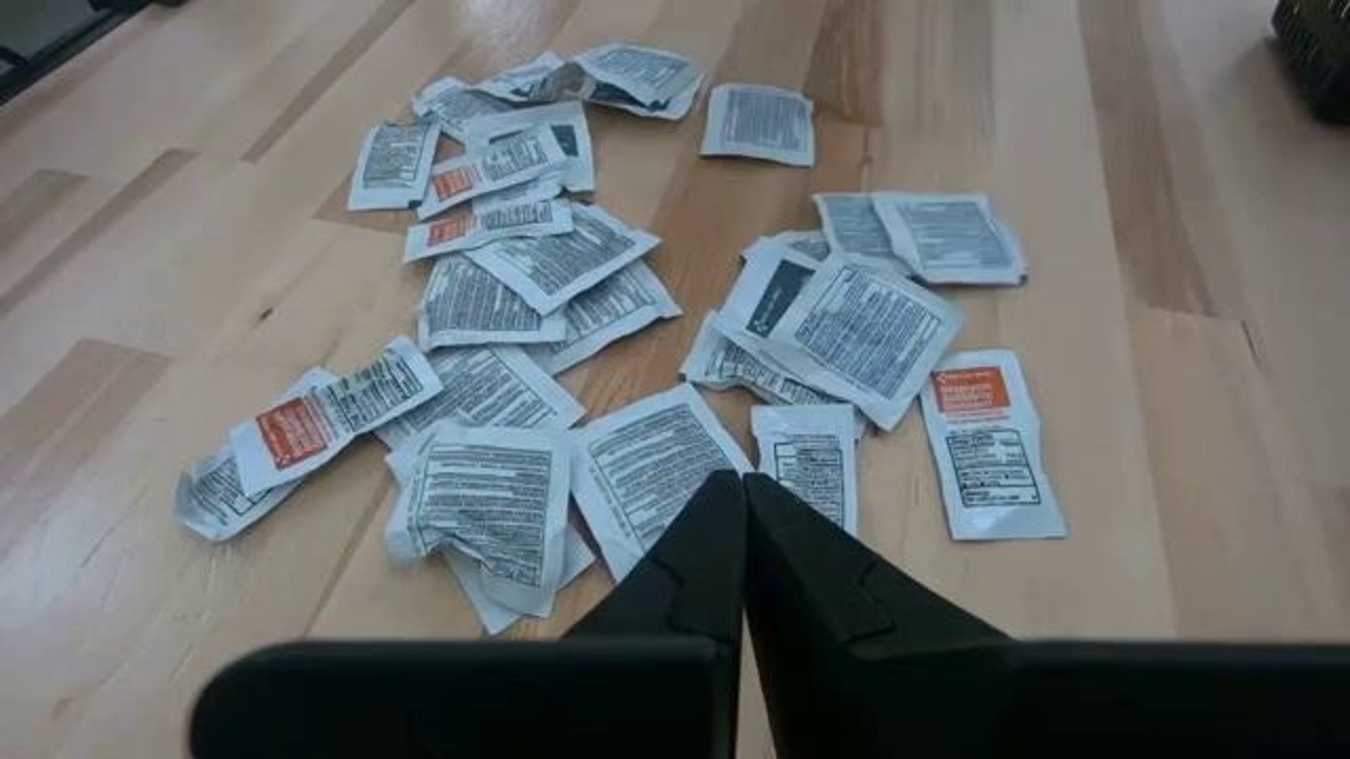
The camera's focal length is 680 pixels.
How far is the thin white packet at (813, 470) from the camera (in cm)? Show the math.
Actual size ≈ 2.9 cm
Edge pixels: (760, 470), (857, 470)
Apparent size = 857 - 760 = 97 px
Distance = focal length * actual size / apparent size = 680 * 2.9 / 97 = 20.3 cm
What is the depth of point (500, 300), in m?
0.23
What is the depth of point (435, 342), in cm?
22.3
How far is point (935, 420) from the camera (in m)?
0.21
